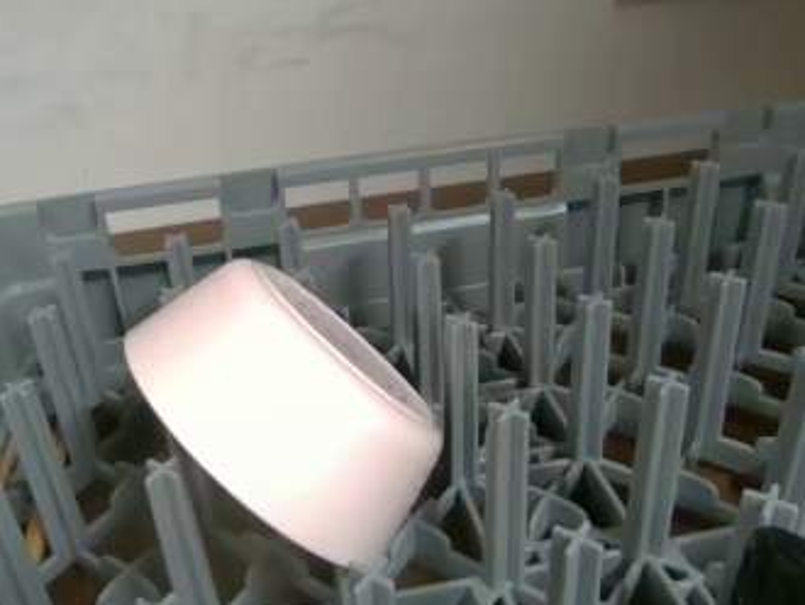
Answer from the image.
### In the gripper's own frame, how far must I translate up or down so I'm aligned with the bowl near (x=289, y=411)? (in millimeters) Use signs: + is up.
-67

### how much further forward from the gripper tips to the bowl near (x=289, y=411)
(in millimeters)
129

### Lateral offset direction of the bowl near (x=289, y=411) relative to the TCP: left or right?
left

